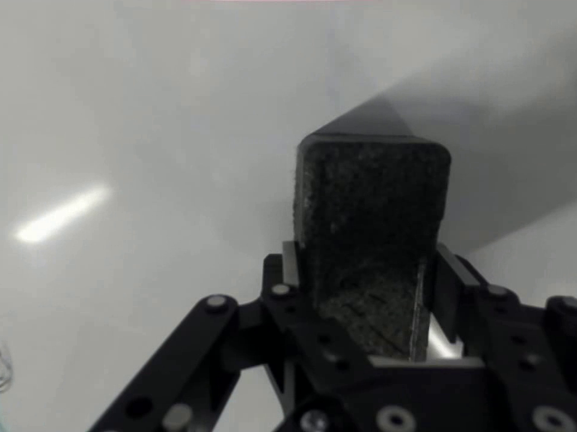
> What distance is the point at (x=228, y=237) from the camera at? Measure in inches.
6.7 inches
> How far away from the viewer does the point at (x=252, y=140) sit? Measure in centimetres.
15.8 centimetres
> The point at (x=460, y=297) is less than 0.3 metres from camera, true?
Yes
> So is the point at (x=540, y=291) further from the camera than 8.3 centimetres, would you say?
Yes
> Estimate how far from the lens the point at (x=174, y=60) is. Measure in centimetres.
14.4 centimetres
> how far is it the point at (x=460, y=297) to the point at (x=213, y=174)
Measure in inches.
3.9 inches
